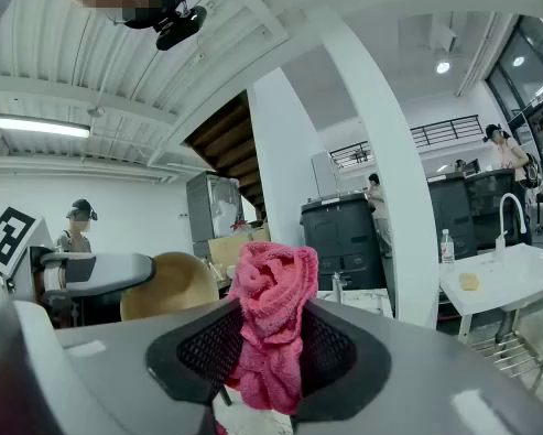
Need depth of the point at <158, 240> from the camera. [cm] Looks like 298.2 cm.
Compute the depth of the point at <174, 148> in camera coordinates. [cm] It's 227.9 cm away.
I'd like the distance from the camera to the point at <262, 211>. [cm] 372.9 cm, roughly.
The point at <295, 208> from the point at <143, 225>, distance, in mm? About 3007 mm.
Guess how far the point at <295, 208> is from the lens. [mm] 1631 mm from the camera.
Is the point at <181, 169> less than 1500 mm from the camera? no
